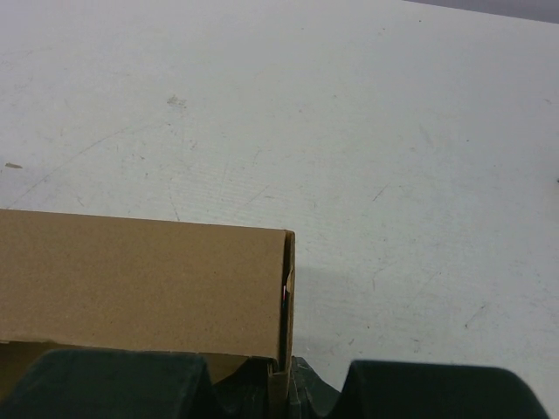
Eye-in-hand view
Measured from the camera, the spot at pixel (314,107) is 8.8 in away.
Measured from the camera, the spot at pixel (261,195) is 7.9 in away.
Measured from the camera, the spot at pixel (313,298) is 7.2 in away.
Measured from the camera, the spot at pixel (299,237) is 7.6 in away.
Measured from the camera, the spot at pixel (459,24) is 10.2 in away.
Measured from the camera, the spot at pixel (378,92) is 9.1 in away.
